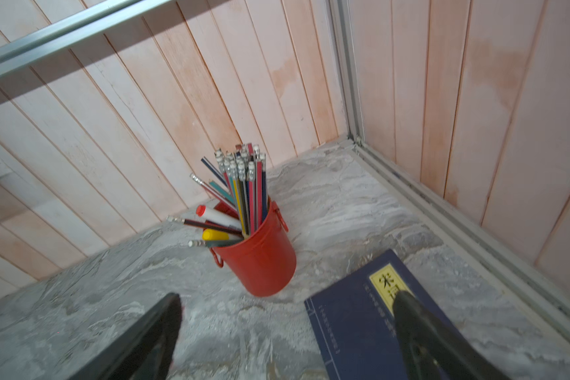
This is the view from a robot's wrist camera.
end effector tip to the blue book at 355,326 distance: 201 mm.
